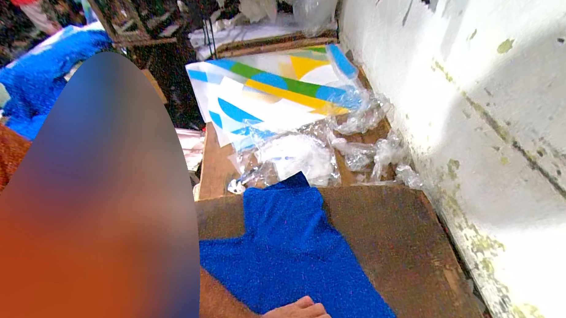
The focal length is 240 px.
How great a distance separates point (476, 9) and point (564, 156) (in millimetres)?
272

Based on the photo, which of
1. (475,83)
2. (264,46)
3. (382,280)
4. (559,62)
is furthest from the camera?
(264,46)

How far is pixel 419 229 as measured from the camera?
0.530 m

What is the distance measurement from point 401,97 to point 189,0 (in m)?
1.188

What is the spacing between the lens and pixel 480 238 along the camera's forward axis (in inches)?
18.53

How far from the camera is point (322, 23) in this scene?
1.204 meters

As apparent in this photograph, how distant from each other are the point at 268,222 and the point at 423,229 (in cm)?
34.4

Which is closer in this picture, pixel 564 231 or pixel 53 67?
pixel 564 231

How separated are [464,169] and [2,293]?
31.32 inches

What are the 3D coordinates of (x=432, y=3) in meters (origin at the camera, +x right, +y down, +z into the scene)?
(0.310, -0.323, 0.504)

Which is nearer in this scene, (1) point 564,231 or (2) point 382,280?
(1) point 564,231

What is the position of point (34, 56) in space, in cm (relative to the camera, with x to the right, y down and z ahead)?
(-125.9, -52.1, 122.7)

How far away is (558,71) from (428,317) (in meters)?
0.429

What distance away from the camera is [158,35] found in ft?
4.527

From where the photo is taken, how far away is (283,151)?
75.4cm

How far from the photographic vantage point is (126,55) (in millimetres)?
1491

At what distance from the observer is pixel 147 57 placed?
4.820 ft

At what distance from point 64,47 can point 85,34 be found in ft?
0.638

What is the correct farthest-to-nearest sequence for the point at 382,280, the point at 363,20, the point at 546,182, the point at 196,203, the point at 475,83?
the point at 363,20 → the point at 196,203 → the point at 382,280 → the point at 475,83 → the point at 546,182

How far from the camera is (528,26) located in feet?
1.075

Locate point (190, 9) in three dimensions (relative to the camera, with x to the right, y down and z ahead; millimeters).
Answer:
(-505, -818, 1330)

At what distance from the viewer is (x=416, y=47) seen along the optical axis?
0.637 meters
